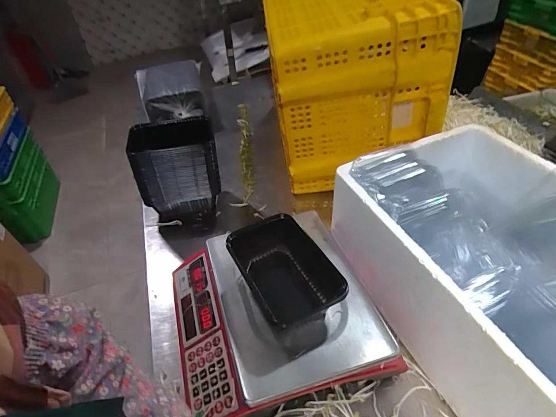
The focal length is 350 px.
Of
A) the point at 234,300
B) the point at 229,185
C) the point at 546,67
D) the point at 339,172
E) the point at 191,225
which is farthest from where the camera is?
the point at 546,67

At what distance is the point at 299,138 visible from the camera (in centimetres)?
75.0

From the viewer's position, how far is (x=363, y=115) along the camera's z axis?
2.367ft

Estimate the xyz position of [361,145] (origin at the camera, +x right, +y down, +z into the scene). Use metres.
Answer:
(0.180, -0.137, 0.776)

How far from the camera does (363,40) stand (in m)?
0.627

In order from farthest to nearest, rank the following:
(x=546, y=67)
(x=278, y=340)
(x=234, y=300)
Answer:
(x=546, y=67) > (x=234, y=300) > (x=278, y=340)

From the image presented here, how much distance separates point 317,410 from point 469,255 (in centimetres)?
34.5

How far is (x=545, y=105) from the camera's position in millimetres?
1640

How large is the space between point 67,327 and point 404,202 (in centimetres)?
49.4

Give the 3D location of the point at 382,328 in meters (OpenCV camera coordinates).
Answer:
(0.149, 0.174, 0.518)

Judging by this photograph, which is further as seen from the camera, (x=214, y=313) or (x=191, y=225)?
(x=191, y=225)

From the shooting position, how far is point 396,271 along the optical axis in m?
0.542

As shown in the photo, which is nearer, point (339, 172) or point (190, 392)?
point (190, 392)

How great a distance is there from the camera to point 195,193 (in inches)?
30.43

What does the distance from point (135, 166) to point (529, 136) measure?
3.312 feet

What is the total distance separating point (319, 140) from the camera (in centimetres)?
75.9

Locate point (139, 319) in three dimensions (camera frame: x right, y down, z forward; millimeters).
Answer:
(-613, 488, 1487)

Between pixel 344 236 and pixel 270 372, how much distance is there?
31.3cm

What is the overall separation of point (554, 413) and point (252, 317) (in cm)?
34.7

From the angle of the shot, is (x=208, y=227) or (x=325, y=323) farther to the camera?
(x=208, y=227)

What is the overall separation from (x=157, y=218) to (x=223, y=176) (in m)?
0.219

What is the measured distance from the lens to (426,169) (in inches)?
23.93

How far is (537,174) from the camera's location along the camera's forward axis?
1.935 feet
